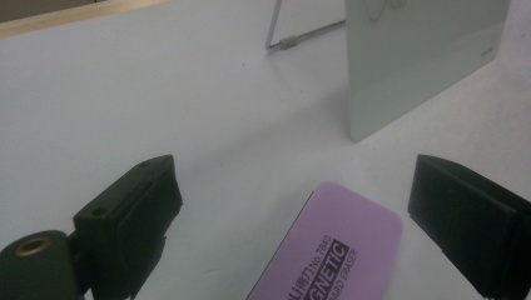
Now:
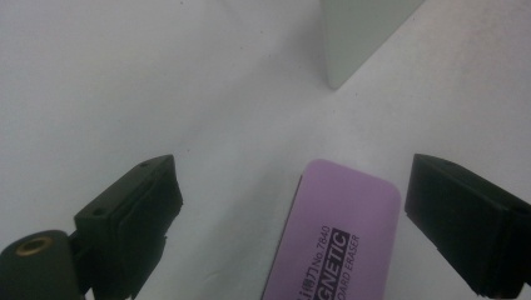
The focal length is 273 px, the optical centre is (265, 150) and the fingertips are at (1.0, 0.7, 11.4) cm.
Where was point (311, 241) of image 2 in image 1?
[311, 246]
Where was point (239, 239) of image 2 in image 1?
[245, 246]
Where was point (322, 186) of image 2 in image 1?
[330, 203]
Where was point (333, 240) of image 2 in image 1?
[333, 249]
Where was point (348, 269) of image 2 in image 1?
[343, 278]
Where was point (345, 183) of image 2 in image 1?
[351, 204]
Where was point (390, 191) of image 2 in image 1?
[393, 219]
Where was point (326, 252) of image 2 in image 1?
[324, 258]
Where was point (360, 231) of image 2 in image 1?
[358, 247]
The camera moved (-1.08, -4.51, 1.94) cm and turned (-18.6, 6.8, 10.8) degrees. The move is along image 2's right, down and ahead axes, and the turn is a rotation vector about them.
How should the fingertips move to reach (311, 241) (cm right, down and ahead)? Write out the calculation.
Match in image 1: (311, 246)
Lens distortion: small
Corrected for the turn = (311, 246) rotated by (18.6, -6.8, -10.8) degrees = (284, 147)
Parallax in y = 147 − 241 = -94 px
Pixels from centre = 147 − 150 = -3 px
Depth = (focal length × move down − pixels from centre × move ahead) / parallax = (273 × (-4.51) − (-3) × 1.94) / (-94) = (-1231.23 − (-5.82)) / (-94) = -1225.41 / (-94) = 13.0 cm
Right of the camera = (x − centre x) × depth / focal length = (311 − 265) × 13.0 / 273 = 2.2 cm
Down from the camera = (y − centre y) × depth / focal length = (241 − 150) × 13.0 / 273 = 4.3 cm
Offset = (right, down, depth) − fingertips = (2.2, 4.3, 13.0) − (1.0, 0.7, 11.4) = (1.2, 3.6, 1.6) cm
Between the fingers? no
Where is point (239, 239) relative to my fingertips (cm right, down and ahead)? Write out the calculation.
Match in image 1: (245, 246)
Lens distortion: small
Corrected for the turn = (245, 246) rotated by (18.6, -6.8, -10.8) degrees = (224, 160)
Parallax in y = 160 − 239 = -79 px
Pixels from centre = 160 − 150 = 10 px
Depth = (focal length × move down − pixels from centre × move ahead) / parallax = (273 × (-4.51) − 10 × 1.94) / (-79) = (-1231.23 − 19.4) / (-79) = -1250.63 / (-79) = 15.8 cm
Right of the camera = (x − centre x) × depth / focal length = (239 − 265) × 15.8 / 273 = -1.5 cm
Down from the camera = (y − centre y) × depth / focal length = (239 − 150) × 15.8 / 273 = 5.2 cm
Offset = (right, down, depth) − fingertips = (-1.5, 5.2, 15.8) − (1.0, 0.7, 11.4) = (-2.5, 4.5, 4.4) cm
Between the fingers? no
